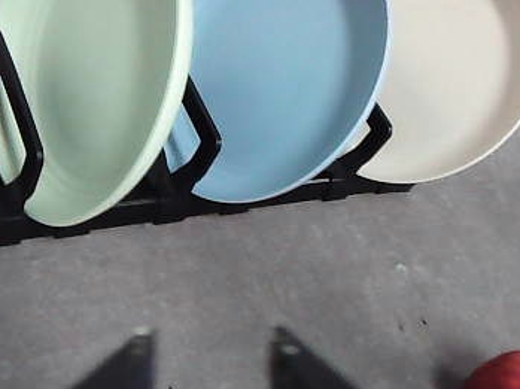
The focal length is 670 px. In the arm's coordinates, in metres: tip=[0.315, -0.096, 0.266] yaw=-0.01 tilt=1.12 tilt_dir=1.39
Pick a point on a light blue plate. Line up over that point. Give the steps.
Light blue plate: at (285, 57)
Where the gripper would land: below the picture
Gap right in the picture: about 0.102 m
Gap up in the picture: about 0.327 m
Picture right, in the arm's axes = (cos(yaw), sin(yaw)) = (cos(-0.01), sin(-0.01)) = (1.000, -0.010)
Picture up, in the arm's axes = (-sin(yaw), cos(yaw)) = (0.010, 1.000)
Move = gap right * picture right + gap up * picture up = 0.102 * (1.000, -0.010) + 0.327 * (0.010, 1.000) = (0.105, 0.326) m
Goal = tip + move = (0.315, -0.096) + (0.105, 0.326) = (0.420, 0.230) m
Length of the move = sqrt(0.105^2 + 0.326^2) = 0.342 m
Lined up before the move (within 0.02 m)? 0.342 >= 0.02, so no
